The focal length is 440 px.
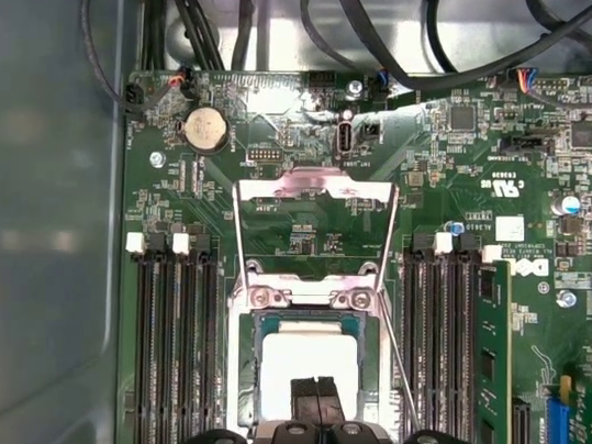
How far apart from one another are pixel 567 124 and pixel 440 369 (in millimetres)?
132

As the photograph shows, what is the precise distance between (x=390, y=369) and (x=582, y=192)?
12.4cm

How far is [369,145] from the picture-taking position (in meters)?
0.21

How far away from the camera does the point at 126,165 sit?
20.9 cm

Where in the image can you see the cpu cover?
(313, 186)

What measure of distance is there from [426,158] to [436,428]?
0.12 m

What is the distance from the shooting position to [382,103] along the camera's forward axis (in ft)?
0.69

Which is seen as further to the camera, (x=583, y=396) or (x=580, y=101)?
(x=580, y=101)

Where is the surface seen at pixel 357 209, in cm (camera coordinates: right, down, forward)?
(2.9, -0.6, 20.7)

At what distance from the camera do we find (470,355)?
20.0 cm

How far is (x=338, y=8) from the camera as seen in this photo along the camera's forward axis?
22.5 centimetres

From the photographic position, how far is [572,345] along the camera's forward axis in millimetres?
204

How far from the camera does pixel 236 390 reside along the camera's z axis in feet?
0.66

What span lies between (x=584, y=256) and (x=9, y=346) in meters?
0.24

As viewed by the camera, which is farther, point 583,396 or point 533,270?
point 533,270

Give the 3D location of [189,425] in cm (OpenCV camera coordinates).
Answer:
(-5.0, 9.5, 20.2)

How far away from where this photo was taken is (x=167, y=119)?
210mm
